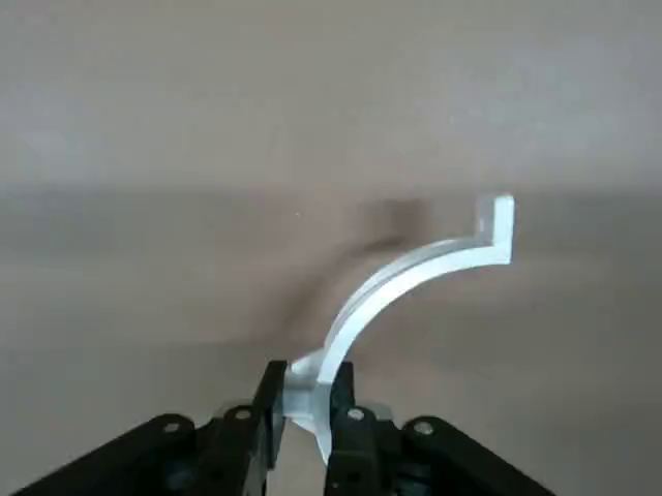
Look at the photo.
depth from camera for pixel (264, 264)
(1) 61.1 centimetres
(2) 17.4 centimetres
(3) 32.6 centimetres
=> (2) 17.4 centimetres
depth from camera for pixel (508, 409)
(1) 76.3 centimetres
(2) 20.1 centimetres
(3) 10.3 centimetres
(4) 39.2 centimetres
=> (2) 20.1 centimetres
depth from camera for pixel (446, 254)
(1) 25.8 centimetres
(2) 99.2 centimetres
(3) 50.6 centimetres
(4) 13.2 centimetres
=> (4) 13.2 centimetres
depth from camera for pixel (637, 404)
(1) 77.5 centimetres
(2) 40.2 centimetres
(3) 149.7 centimetres
(4) 20.8 centimetres
=> (4) 20.8 centimetres
depth from camera for pixel (532, 392)
(1) 20.1 centimetres
(2) 66.4 centimetres
(3) 29.9 centimetres
(4) 44.6 centimetres
=> (1) 20.1 centimetres
depth from camera for pixel (378, 96)
(1) 9.0 centimetres
(2) 16.5 centimetres
=> (2) 16.5 centimetres
Next, the distance between pixel (532, 392) and pixel (463, 253).
(1) 11.4 centimetres
(2) 20.5 centimetres
(3) 6.4 centimetres
(4) 3.6 centimetres
=> (1) 11.4 centimetres
Tell me the distance from the viewpoint to pixel (463, 253).
(1) 7.4 centimetres
(2) 4.1 centimetres
(3) 13.1 centimetres
=> (3) 13.1 centimetres
